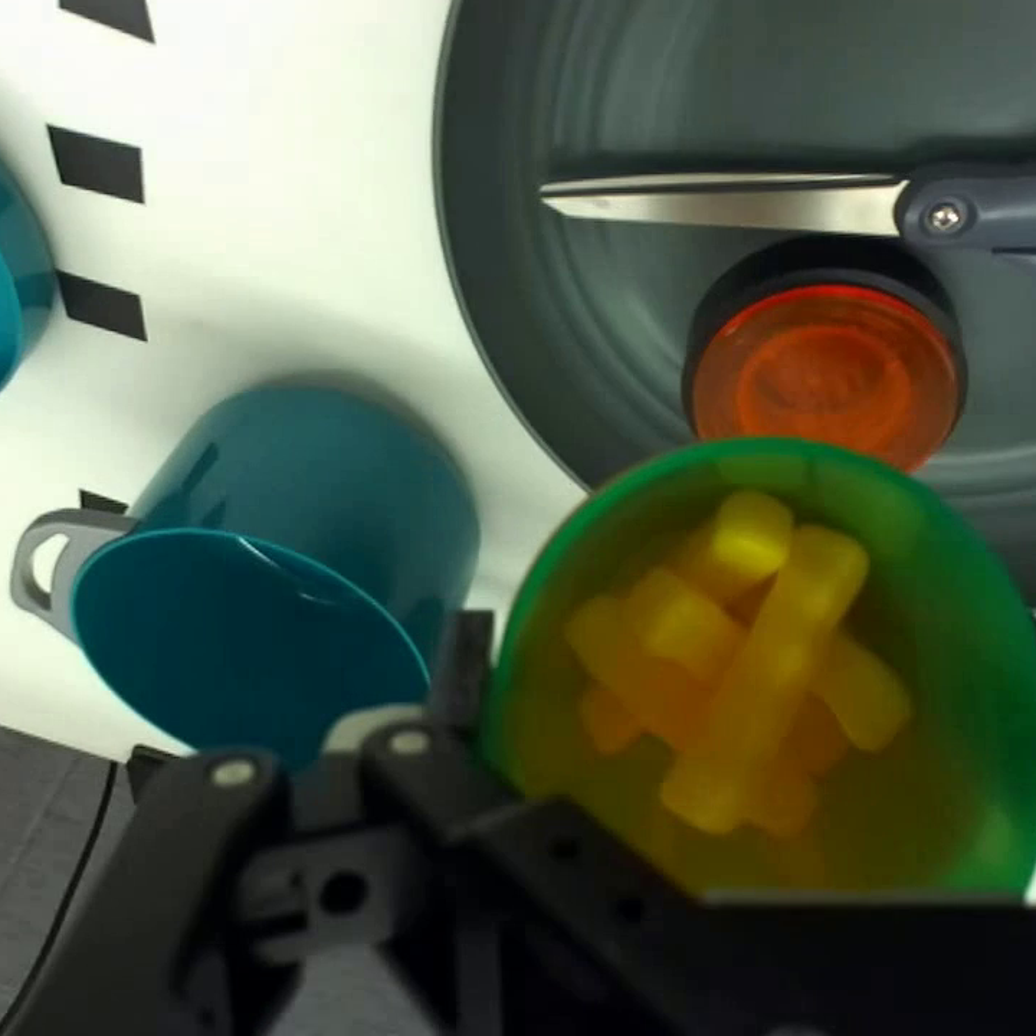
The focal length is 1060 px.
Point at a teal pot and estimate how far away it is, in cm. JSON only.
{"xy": [369, 459], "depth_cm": 31.7}
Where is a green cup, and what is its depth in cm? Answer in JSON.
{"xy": [964, 676], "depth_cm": 15.6}
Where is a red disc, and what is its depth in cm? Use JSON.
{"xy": [826, 374], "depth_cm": 27.3}
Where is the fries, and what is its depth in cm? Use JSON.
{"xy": [756, 661], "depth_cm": 16.4}
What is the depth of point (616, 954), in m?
0.080
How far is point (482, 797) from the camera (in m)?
0.106
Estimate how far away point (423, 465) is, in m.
0.332
